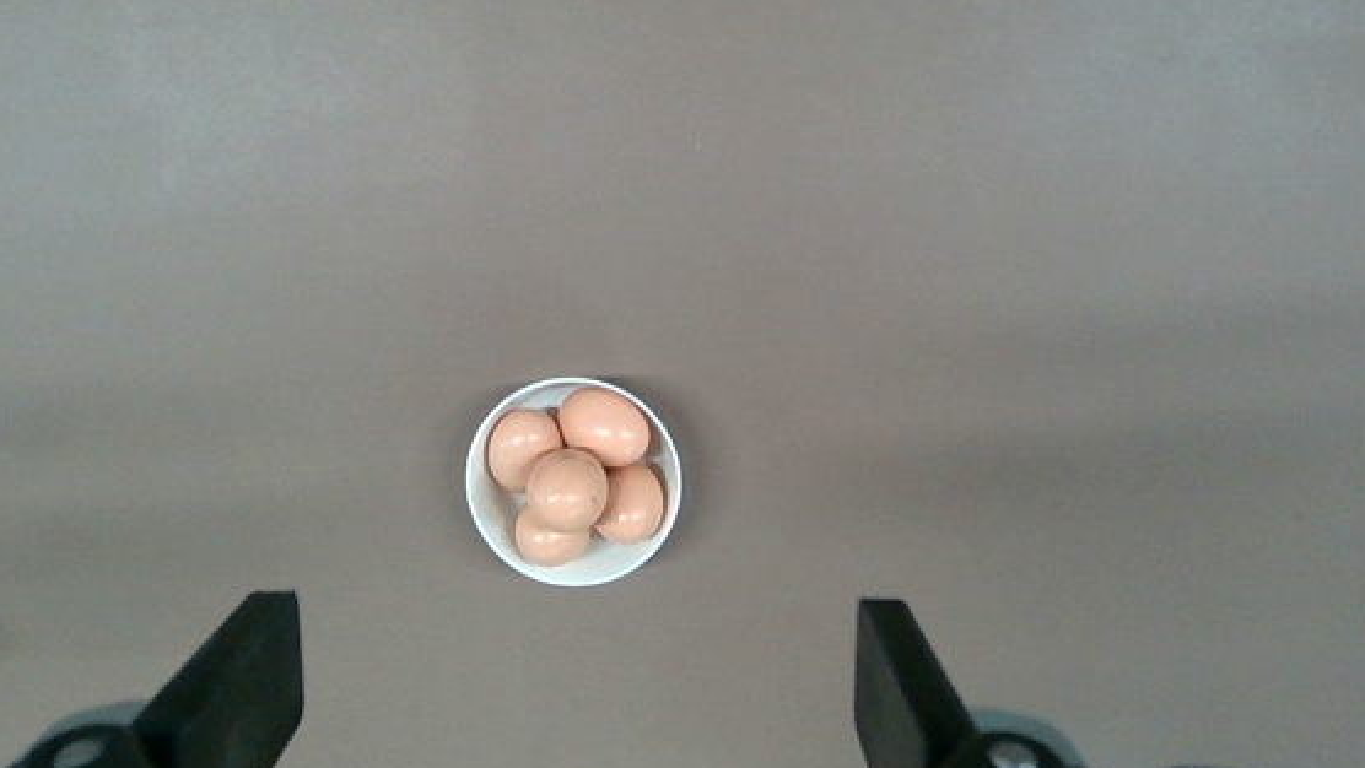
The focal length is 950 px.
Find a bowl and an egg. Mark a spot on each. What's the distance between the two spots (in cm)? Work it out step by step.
Bowl: pixel (607, 563), depth ≈ 53.1 cm
Egg: pixel (602, 423), depth ≈ 51.0 cm
Offset in the image plane ≈ 8.2 cm
Depth offset = 53.1 - 51.0 = 2.1 cm
Straight-line distance = √(offset in the image plane² + depth offset²) = √(8.2² + 2.1²) = 8.5 cm
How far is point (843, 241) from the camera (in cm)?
54.6
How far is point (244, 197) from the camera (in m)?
0.55
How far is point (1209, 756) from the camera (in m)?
0.57
